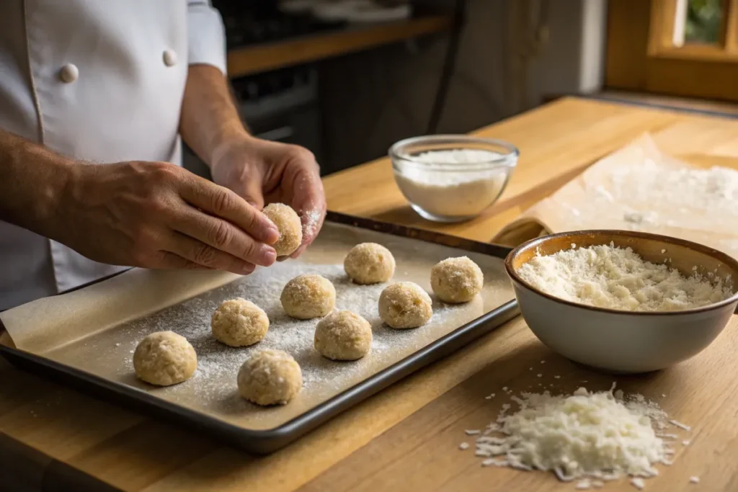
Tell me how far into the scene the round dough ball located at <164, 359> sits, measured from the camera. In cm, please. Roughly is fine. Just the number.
87

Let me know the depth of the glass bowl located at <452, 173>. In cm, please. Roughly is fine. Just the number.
114

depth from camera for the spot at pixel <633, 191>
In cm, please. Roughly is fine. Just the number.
118

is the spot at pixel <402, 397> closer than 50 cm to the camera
No

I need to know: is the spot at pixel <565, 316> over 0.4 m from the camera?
Yes

